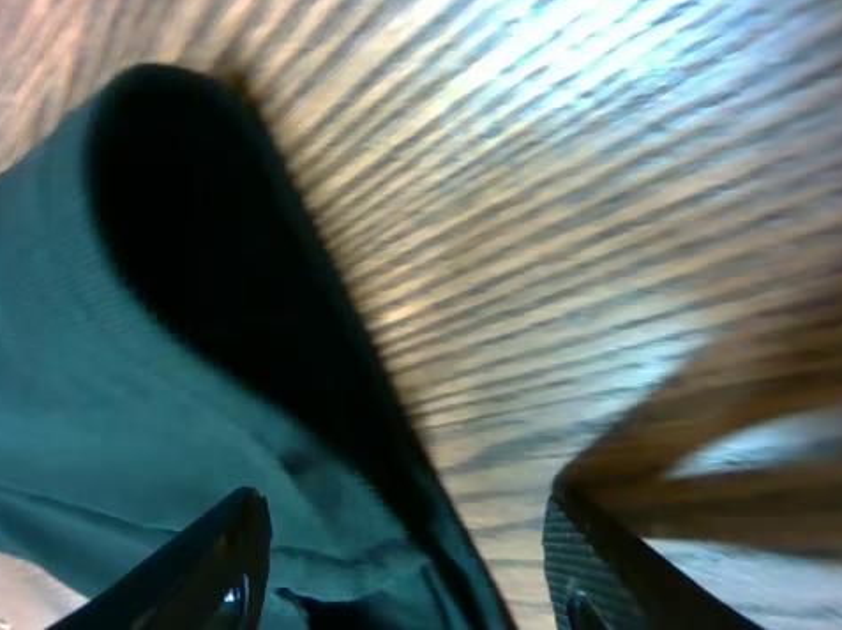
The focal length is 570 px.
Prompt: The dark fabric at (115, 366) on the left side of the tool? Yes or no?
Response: Yes.

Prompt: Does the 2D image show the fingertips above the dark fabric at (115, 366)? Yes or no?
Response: No.

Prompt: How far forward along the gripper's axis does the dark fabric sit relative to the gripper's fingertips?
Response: Approx. 1.2 inches.

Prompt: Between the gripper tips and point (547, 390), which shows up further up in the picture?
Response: Point (547, 390).

